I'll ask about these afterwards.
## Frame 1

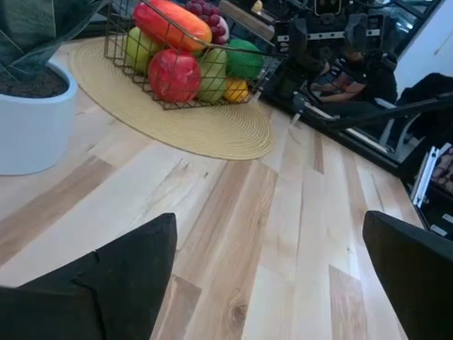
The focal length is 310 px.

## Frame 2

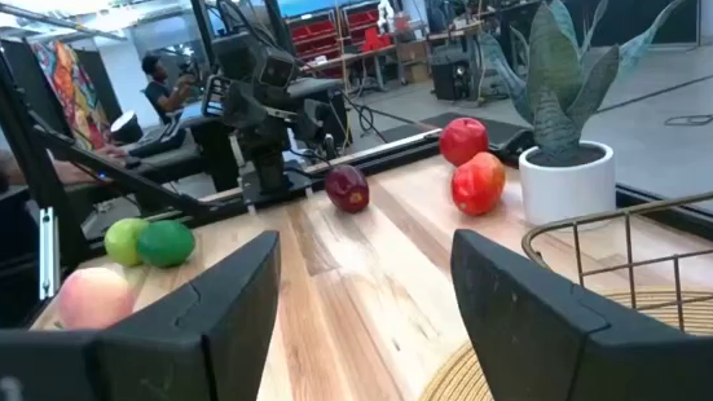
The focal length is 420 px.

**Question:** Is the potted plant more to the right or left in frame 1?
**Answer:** Left

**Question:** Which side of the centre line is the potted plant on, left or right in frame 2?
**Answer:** Right

